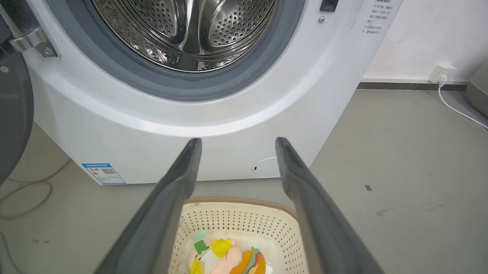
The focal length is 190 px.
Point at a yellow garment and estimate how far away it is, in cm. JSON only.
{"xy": [221, 246], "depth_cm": 40.4}
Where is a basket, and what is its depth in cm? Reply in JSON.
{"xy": [256, 222], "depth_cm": 43.6}
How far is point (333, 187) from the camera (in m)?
0.595
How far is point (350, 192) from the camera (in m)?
0.585
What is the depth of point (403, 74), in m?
0.935
